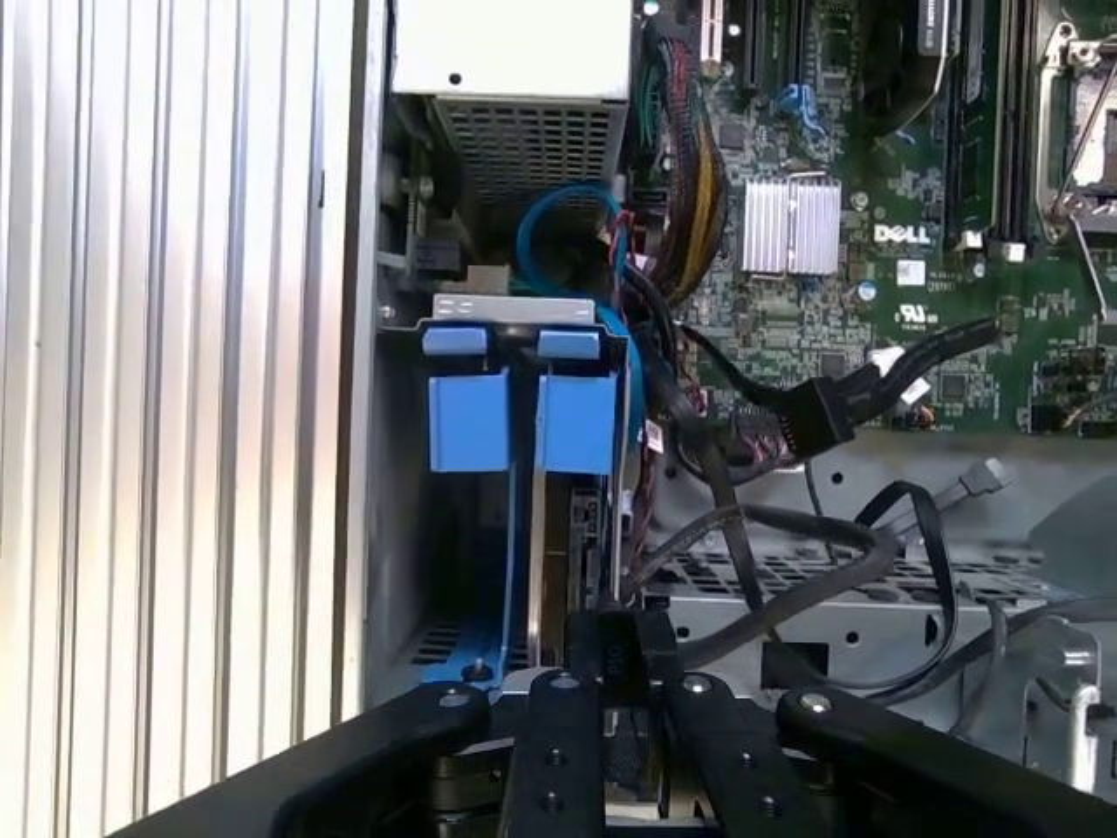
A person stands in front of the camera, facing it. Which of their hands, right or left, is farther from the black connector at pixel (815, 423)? Right
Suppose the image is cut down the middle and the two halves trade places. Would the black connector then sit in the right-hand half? No
